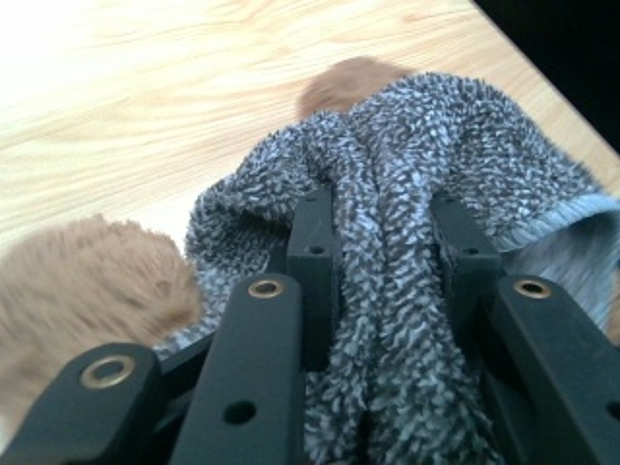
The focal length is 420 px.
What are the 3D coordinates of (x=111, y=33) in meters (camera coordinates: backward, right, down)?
(-0.245, -0.110, -0.111)

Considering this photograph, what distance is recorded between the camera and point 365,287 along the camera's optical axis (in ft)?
0.28

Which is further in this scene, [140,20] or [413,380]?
[140,20]

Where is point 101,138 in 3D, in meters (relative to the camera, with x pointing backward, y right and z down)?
(-0.214, -0.101, -0.046)

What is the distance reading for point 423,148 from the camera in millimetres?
100

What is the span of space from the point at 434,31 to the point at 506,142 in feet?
1.02

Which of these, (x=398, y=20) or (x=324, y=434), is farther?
(x=398, y=20)

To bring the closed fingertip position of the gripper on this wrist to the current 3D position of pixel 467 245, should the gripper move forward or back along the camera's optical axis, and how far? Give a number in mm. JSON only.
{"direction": "back", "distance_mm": 33}

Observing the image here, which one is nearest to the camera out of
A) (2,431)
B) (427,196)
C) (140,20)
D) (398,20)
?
(427,196)

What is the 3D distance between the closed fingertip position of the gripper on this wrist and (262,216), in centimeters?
3.5

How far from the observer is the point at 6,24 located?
0.23 m

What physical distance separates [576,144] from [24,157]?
0.42 meters

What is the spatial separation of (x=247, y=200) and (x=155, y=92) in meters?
0.16

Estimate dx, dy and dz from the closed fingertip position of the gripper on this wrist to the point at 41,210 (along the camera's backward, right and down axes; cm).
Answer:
(-7.8, -13.4, -1.7)

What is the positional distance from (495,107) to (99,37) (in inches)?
8.77

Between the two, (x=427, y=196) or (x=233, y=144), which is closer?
(x=427, y=196)

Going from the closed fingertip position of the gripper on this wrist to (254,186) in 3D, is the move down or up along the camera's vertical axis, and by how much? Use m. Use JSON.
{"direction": "up", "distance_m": 0.019}

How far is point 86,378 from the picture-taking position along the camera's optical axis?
0.198ft

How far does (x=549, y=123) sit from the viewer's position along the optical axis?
1.213 ft

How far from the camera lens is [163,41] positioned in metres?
0.26

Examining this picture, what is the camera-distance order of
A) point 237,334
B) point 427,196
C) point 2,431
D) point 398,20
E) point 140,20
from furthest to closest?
point 398,20
point 140,20
point 2,431
point 427,196
point 237,334

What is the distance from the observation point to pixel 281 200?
0.356ft

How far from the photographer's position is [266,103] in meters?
0.26

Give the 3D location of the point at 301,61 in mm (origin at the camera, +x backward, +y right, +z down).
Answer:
(-288, -5, -117)

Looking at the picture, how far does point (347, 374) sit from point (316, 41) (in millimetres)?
279

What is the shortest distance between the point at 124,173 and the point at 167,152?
0.02 metres

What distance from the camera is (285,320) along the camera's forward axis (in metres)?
0.07
